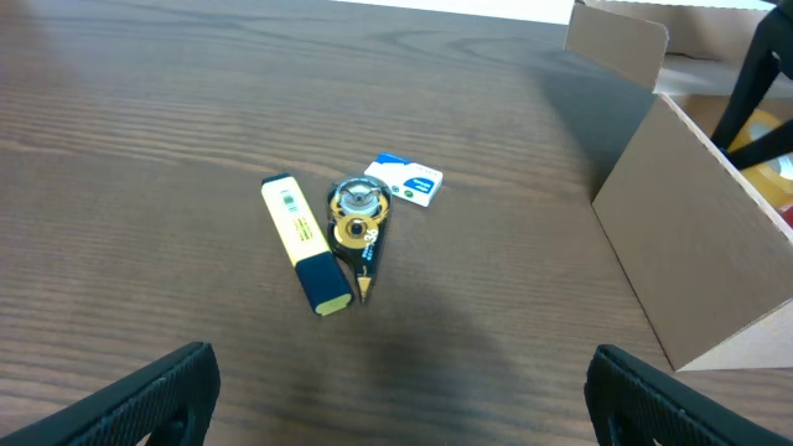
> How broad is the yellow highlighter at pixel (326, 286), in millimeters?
24 millimeters
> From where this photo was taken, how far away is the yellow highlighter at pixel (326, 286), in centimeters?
23.5 centimeters
